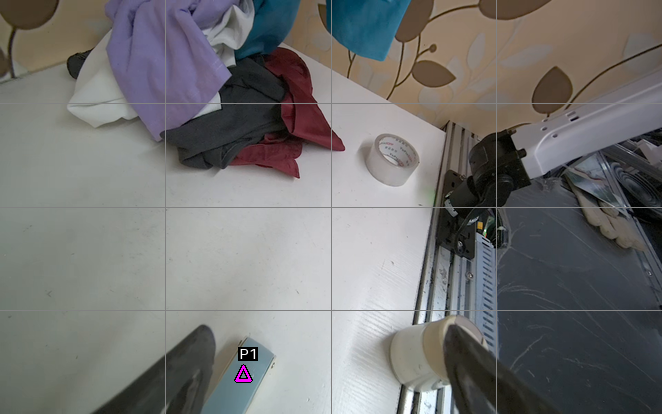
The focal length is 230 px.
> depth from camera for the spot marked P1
21.1 centimetres
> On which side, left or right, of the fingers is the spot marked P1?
left
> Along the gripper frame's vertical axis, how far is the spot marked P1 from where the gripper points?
13.5 centimetres down
